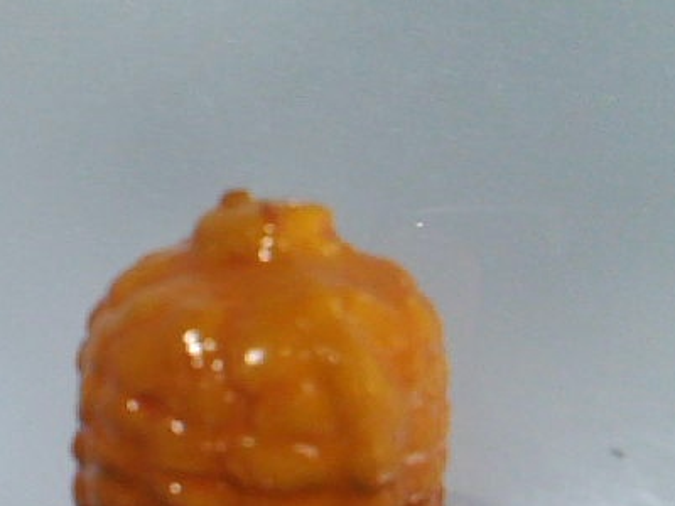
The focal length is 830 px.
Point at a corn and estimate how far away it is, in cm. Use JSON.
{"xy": [259, 446], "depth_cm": 8.2}
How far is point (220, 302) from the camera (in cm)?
8.4
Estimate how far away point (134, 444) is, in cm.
8.4
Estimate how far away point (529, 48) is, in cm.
18.3
